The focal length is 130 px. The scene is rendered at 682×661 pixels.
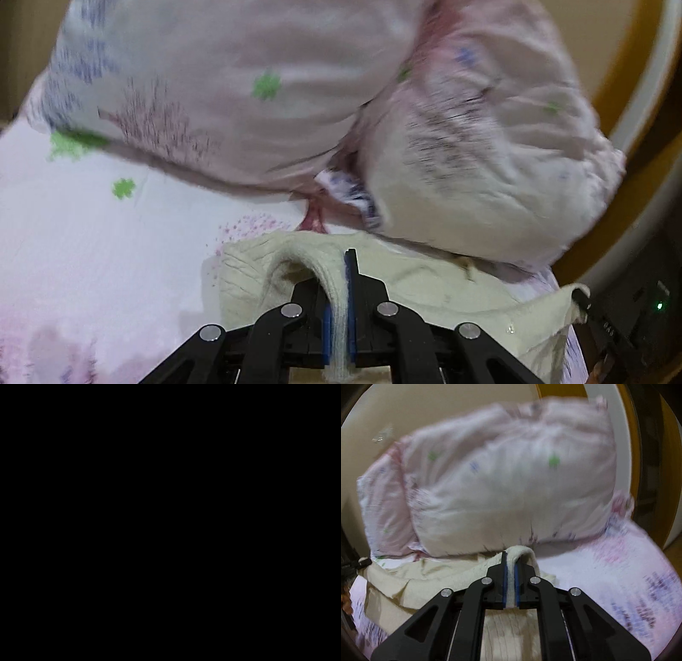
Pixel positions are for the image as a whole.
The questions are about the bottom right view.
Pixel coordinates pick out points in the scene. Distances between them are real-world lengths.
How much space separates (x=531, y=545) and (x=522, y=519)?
2.99 inches

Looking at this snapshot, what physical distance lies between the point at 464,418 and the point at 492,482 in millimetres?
165

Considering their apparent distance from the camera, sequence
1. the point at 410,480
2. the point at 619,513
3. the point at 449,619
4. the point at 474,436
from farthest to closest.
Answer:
the point at 619,513
the point at 410,480
the point at 474,436
the point at 449,619

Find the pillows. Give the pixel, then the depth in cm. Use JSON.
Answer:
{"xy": [512, 491], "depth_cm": 20.5}

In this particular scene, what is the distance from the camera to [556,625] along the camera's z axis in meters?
0.044

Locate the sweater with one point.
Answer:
(431, 582)

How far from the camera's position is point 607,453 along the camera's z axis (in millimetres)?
181

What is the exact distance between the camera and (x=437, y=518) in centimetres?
25.0

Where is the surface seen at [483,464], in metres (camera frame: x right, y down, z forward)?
(-0.048, -0.102, 0.207)

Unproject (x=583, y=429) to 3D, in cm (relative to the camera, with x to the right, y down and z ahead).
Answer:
(13.7, -17.8, 17.1)

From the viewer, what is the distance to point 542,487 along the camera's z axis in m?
0.198

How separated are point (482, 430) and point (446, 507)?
165 mm

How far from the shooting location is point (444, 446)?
0.198 m

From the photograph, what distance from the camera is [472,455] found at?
207 mm

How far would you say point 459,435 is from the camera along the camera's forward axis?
19.2 cm

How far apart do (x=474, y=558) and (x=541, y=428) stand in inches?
12.51

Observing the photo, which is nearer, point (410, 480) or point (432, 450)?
point (432, 450)

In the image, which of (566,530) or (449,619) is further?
(566,530)

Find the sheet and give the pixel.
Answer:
(618,576)

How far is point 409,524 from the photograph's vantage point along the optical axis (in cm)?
32.5
